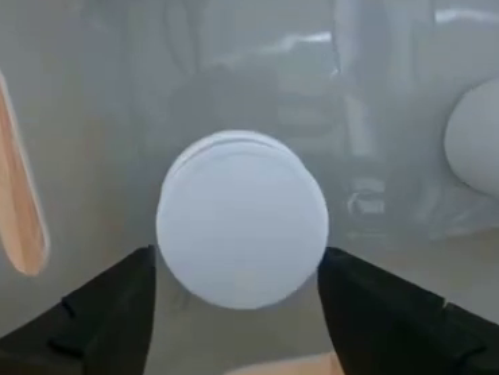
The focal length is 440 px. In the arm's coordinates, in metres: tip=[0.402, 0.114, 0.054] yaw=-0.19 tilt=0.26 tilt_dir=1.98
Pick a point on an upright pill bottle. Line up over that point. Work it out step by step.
Upright pill bottle: pixel (242, 220)
Spot straight below the gripper: (235, 264)
Error right in the image ≈ 0.002 m
Error up in the image ≈ 0.015 m
Image right, in the arm's axes = (cos(yaw), sin(yaw)) = (cos(-0.19), sin(-0.19)) = (0.982, -0.189)
Image up, in the arm's axes = (-sin(yaw), cos(yaw)) = (0.189, 0.982)
Move = error right × image right + error up × image up = 0.002 × (0.982, -0.189) + 0.015 × (0.189, 0.982) = (0.005, 0.014) m
Target = tip + move = (0.402, 0.114) + (0.005, 0.014) = (0.407, 0.128) m
Distance to move = √(0.005² + 0.014²) = 0.015 m
Lined up before moving (within 0.02 m)? 0.015 < 0.02, so yes
